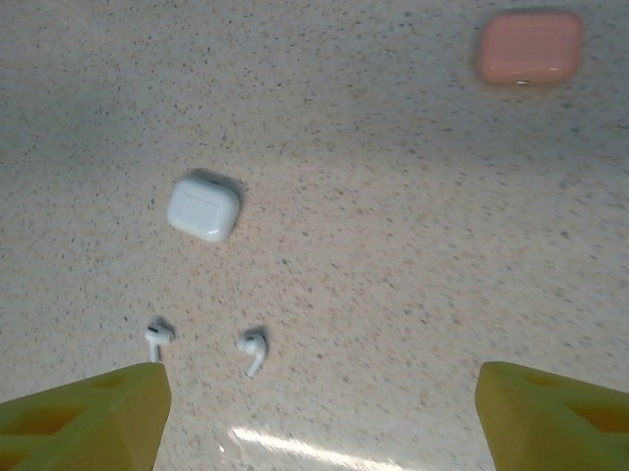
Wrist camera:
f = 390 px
### Is the white case at pixel (x=203, y=207) farther from the gripper's fingertips than 120 mm, taking the shortest straight path?
yes

### which direction does the earbuds need to be dragged to reach the pink case at pixel (x=529, y=46), right or left?
right

### The pink case at pixel (x=529, y=46) doesn't move. Which direction in the frame, up or down, does the white case at pixel (x=203, y=207) have to travel to reach it?
up

### In the direction the gripper is pointing, would moving 400 mm take the fingertips beyond the pink case at pixel (x=529, y=46)?
yes

### Assuming the earbuds stays put, should the pink case at pixel (x=529, y=46) be carried down or up in the picture to reach it?
down

